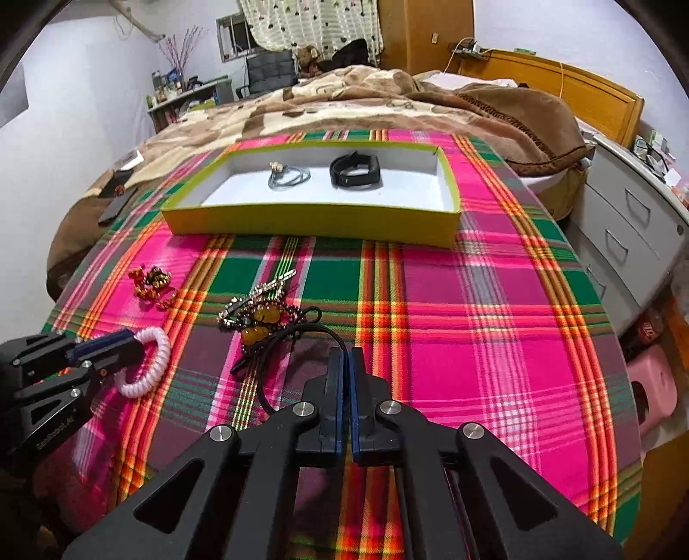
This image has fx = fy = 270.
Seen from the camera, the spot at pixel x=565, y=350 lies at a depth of 12.6 cm.
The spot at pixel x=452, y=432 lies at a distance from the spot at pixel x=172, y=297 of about 20.8 cm.
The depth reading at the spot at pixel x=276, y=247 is 20.9 cm.
